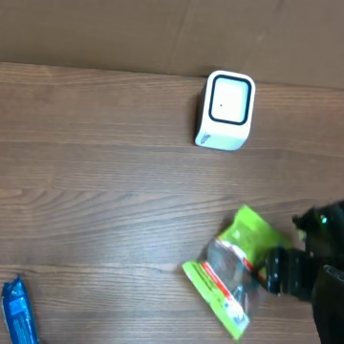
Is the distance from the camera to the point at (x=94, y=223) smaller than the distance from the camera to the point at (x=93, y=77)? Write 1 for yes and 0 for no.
1

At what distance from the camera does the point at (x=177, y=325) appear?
Approx. 19.4 in

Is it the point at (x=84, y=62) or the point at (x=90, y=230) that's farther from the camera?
The point at (x=84, y=62)

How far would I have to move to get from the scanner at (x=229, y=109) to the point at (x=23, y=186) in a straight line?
Approx. 15.0 in

